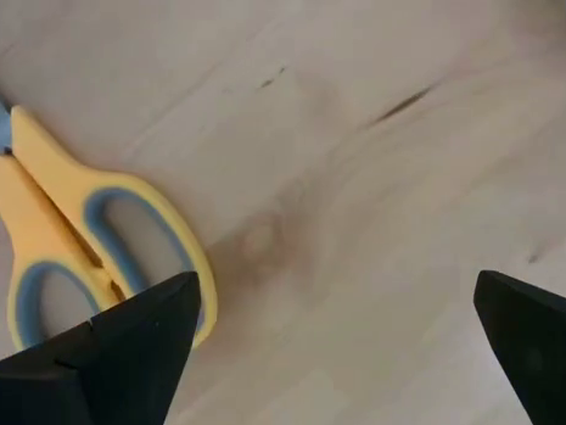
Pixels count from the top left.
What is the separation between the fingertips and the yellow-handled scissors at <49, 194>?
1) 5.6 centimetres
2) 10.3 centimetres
2) 10.3 centimetres
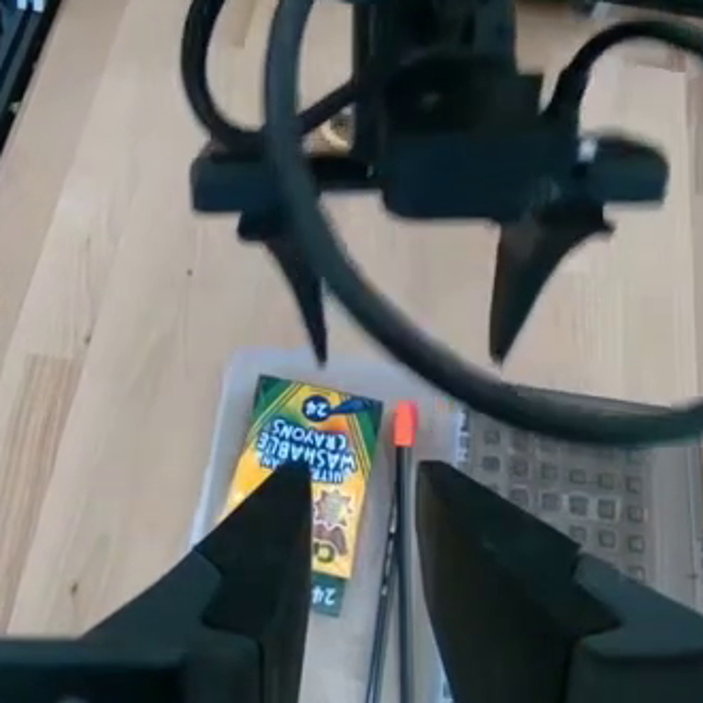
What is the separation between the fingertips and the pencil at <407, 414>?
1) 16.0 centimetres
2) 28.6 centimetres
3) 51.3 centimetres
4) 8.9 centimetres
2) 28.6 centimetres
